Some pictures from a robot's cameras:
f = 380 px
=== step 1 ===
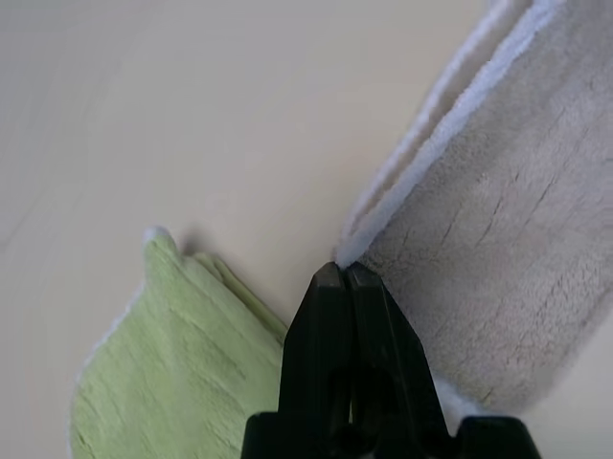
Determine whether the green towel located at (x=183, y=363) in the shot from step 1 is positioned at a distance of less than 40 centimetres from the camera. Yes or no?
Yes.
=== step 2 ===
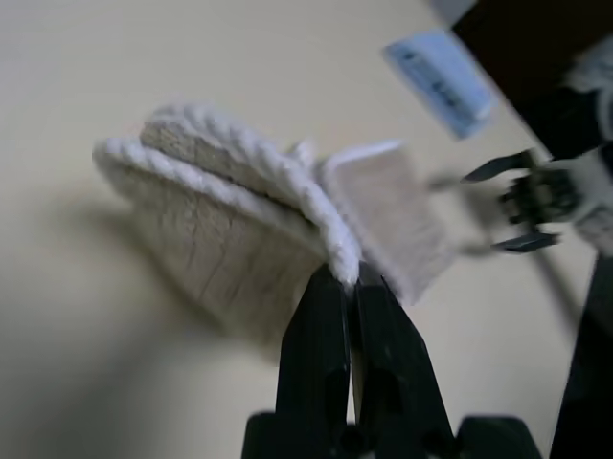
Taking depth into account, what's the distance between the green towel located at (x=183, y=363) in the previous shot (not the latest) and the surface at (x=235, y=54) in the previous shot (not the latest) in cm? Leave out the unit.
23.1
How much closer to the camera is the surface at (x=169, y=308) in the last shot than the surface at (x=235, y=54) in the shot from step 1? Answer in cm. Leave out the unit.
8.3
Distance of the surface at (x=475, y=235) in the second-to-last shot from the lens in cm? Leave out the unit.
16.4
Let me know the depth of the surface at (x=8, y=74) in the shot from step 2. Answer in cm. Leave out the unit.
22.1
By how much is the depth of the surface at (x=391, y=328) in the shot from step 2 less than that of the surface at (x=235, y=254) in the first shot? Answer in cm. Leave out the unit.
16.1
